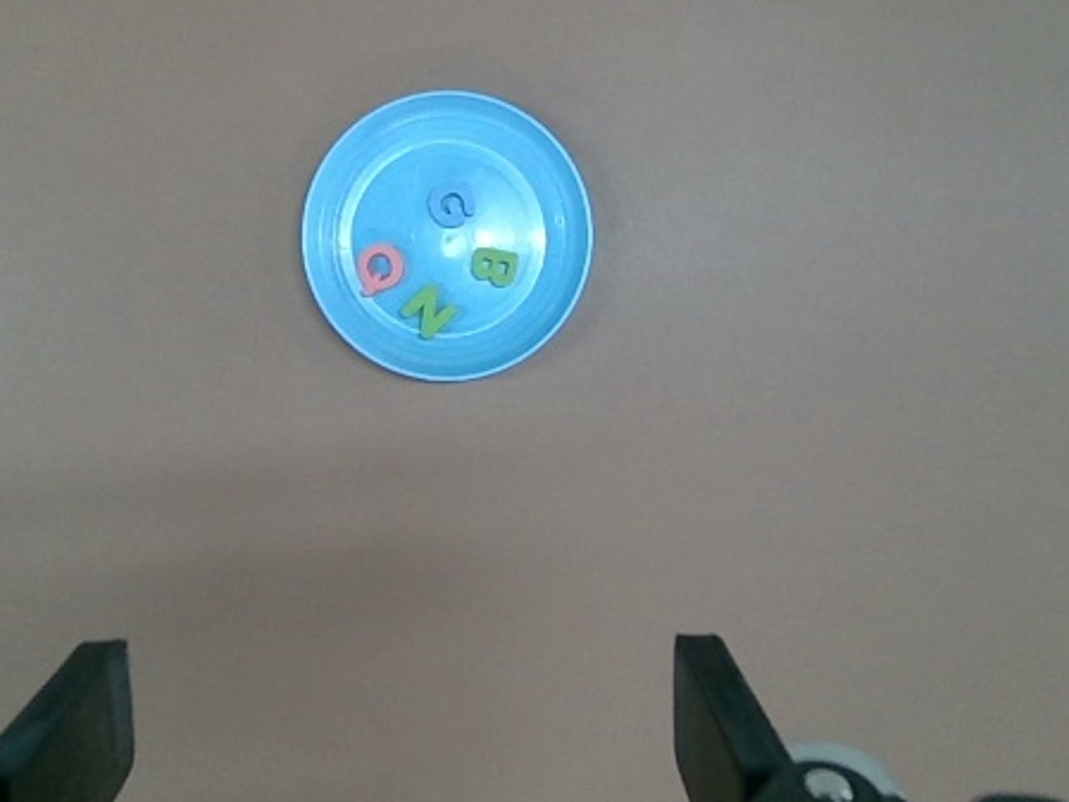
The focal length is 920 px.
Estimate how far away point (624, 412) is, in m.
0.647
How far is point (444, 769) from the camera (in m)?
0.647
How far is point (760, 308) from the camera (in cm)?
64.5
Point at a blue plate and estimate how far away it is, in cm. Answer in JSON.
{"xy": [448, 232], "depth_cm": 64.8}
